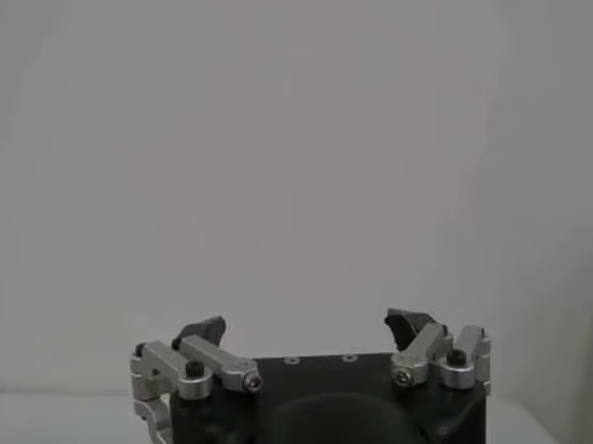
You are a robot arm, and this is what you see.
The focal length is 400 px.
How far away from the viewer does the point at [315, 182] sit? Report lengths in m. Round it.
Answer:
0.50 meters
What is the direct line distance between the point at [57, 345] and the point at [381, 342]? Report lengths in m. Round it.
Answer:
0.45 meters
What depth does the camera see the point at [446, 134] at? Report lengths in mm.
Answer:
483 millimeters
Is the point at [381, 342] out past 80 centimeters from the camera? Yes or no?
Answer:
no
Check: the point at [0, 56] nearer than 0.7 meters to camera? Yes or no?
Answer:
yes
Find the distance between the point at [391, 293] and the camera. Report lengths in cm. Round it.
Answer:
52 centimeters
